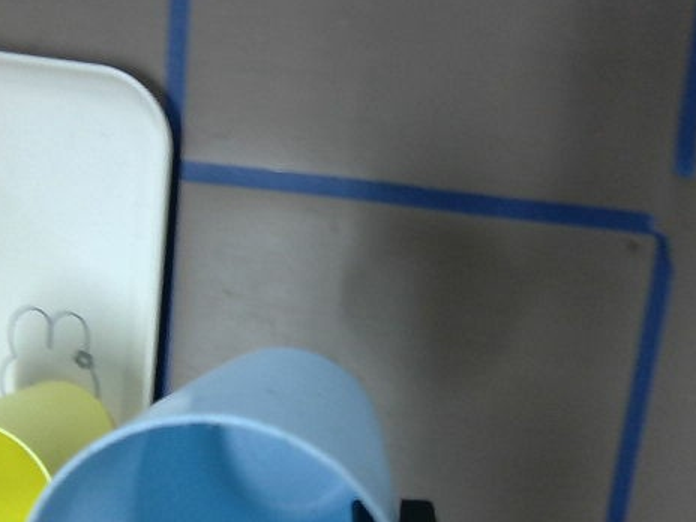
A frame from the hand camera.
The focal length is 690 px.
distance camera to the spot at [66, 110] (mm) ... 336
estimated depth of the spot at [407, 255] (mm) ... 338
the spot at [456, 78] z distance from camera (mm) ... 323
measured depth of the spot at [0, 470] (mm) ... 336
depth of the spot at [267, 24] (mm) ... 325
farther from lens, the spot at [191, 467] or the spot at [443, 17] ... spot at [443, 17]
direct distance the spot at [0, 470]–the spot at [66, 110] (mm) ... 178
